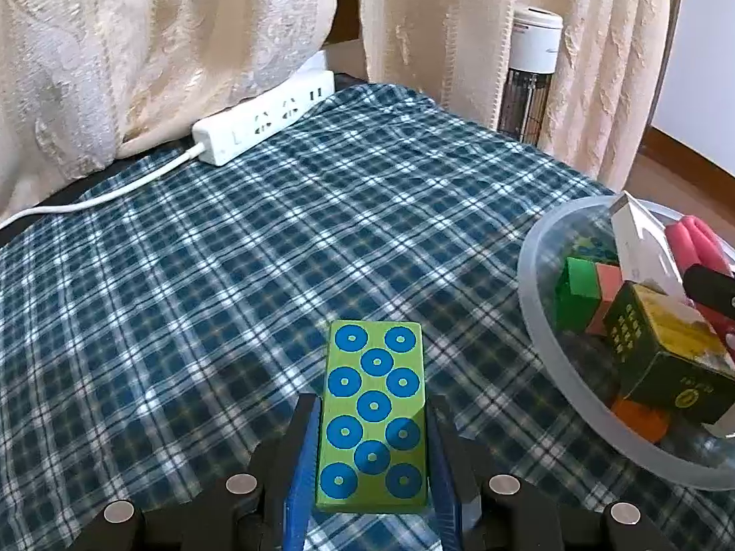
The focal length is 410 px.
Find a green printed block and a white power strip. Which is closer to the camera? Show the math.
Green printed block: at (370, 459), depth ≈ 10.7 cm
White power strip: at (229, 133), depth ≈ 35.8 cm
Comparison: 10.7 < 35.8
Closer: green printed block
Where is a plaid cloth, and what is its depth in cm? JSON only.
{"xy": [125, 350], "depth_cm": 22.5}
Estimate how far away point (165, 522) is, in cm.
6.8
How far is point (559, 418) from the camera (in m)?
0.19
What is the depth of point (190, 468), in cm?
17.9
